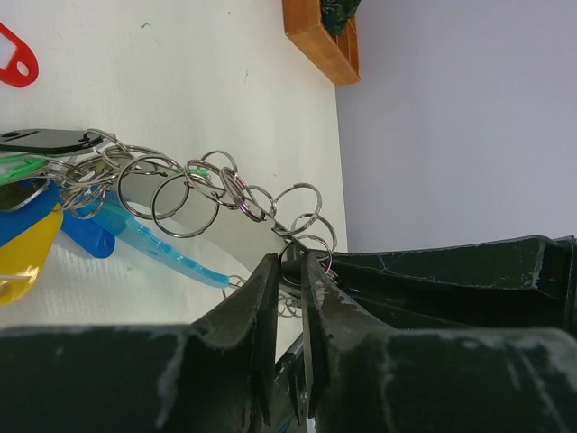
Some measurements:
- Find the distance between the keys near (53, 171) and the camera.
- 0.130 metres.
- From the camera, how far is the light-blue segment near (149, 242)?
- 0.193 metres.
- Which lies at the greater depth: the spot at (371, 76) or the spot at (434, 276)?
- The spot at (371, 76).
